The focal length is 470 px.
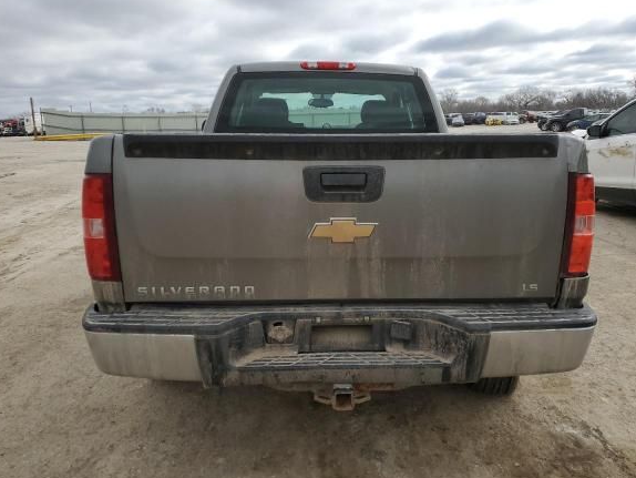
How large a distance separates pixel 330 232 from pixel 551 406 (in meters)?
1.88

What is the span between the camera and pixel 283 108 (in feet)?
12.1

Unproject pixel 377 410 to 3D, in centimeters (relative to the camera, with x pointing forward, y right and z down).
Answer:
(286, 36, 103)

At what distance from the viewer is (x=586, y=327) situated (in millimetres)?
2113

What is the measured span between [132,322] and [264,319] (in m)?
0.57

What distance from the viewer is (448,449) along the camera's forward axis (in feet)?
8.21

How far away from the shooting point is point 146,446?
2565mm

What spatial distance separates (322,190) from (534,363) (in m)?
1.22

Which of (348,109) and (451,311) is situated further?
(348,109)

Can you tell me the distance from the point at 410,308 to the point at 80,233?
6.60 meters

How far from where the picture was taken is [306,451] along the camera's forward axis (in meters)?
2.49

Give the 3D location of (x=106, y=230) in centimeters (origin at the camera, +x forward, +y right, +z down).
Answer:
(207, -91, -4)

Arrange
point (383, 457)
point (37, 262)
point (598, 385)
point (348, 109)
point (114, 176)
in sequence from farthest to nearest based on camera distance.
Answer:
point (37, 262) → point (348, 109) → point (598, 385) → point (383, 457) → point (114, 176)

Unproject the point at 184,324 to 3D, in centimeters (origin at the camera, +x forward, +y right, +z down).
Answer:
(204, -57, 36)

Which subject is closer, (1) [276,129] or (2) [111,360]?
(2) [111,360]

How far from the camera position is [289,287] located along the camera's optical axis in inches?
84.4

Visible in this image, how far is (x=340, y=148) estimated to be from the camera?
6.77 ft

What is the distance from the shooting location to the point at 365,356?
2123mm

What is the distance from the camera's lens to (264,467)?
7.82 ft

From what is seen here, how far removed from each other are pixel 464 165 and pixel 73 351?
3.15 m

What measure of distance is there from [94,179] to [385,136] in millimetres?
1252

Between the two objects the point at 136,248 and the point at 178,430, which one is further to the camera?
the point at 178,430

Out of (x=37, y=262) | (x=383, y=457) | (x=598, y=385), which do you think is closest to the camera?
(x=383, y=457)
